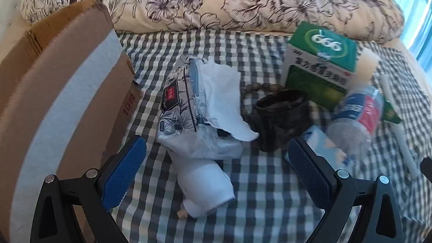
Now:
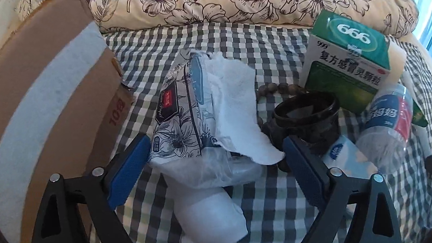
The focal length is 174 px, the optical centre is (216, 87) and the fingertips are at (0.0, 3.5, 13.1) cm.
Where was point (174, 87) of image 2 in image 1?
[175, 85]
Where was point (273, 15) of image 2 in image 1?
[262, 24]
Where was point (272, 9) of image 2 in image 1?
[261, 18]
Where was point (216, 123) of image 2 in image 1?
[207, 109]
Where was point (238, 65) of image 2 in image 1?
[227, 68]
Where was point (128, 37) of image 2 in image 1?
[133, 40]
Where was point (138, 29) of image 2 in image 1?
[142, 33]
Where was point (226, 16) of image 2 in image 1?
[220, 24]
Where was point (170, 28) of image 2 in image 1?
[171, 33]
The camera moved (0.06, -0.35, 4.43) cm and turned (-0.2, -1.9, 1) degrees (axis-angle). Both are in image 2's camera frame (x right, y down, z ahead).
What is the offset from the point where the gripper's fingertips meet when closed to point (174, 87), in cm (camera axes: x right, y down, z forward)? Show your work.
In image 1: (175, 85)
Lens distortion: small
Without the rotation = (175, 85) rotated by (0.2, 1.9, -1) degrees = (181, 85)
Disparity in x = 181 - 174 = 7 px, too small to triangulate
Estimated depth ≈ 13.6 cm
Right of the camera = (x - centre x) · depth / focal length = (174 - 216) · 13.6 / 174 = -3.3 cm
Down from the camera = (y - centre y) · depth / focal length = (87 - 87) · 13.6 / 174 = 0.0 cm
From the fingertips = (right, down, depth) - fingertips = (-3.3, 0.0, 13.6) - (0.0, 3.5, 13.1) = (-3.3, -3.5, 0.5) cm
Would the fingertips close on that exact spot? no
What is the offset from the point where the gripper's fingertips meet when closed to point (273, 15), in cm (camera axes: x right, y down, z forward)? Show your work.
In image 1: (262, 24)
Lens distortion: too large to triangulate
Estimated depth ≈ 26.1 cm
Right of the camera ≈ 9.6 cm
Down from the camera ≈ -12.1 cm
From the fingertips = (right, down, depth) - fingertips = (9.6, -12.1, 26.1) - (0.0, 3.5, 13.1) = (9.6, -15.6, 13.0) cm
Would the fingertips close on that exact spot? no
